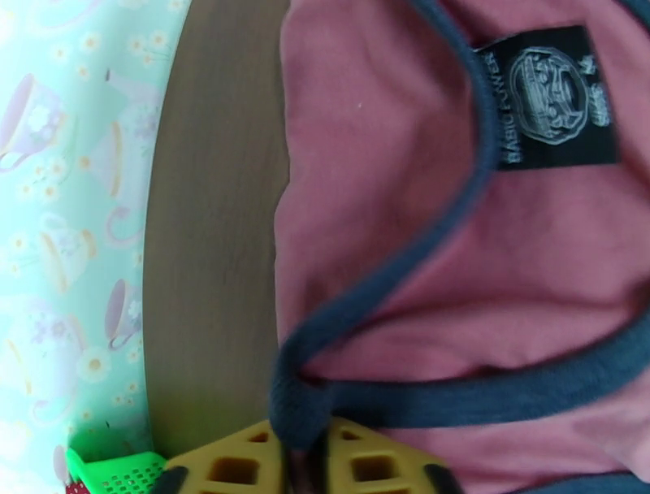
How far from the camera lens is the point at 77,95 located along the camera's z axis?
174 mm

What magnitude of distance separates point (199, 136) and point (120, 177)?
86 mm

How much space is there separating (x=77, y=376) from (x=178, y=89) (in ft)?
0.818

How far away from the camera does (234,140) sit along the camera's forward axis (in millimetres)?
176

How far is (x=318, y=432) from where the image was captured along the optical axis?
76 millimetres

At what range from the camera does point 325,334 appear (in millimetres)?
100

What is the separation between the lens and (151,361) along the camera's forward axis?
260mm

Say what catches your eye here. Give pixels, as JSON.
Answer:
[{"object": "black neck label", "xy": [556, 97]}, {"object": "dark strap", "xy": [367, 288]}]

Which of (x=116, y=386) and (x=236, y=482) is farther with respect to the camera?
(x=116, y=386)

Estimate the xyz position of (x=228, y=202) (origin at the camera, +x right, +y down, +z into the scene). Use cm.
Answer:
(-4.5, -2.9, 18.3)

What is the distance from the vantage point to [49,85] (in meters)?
0.152

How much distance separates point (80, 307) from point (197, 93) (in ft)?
0.611

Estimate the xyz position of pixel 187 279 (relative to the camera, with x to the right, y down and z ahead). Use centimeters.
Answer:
(-8.0, 1.5, 21.3)

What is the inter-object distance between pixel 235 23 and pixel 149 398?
31.9 centimetres

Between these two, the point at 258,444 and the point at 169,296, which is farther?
the point at 169,296

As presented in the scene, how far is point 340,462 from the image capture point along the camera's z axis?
2.52 inches

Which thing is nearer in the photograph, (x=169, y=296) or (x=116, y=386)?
(x=169, y=296)

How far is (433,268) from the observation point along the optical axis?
97mm
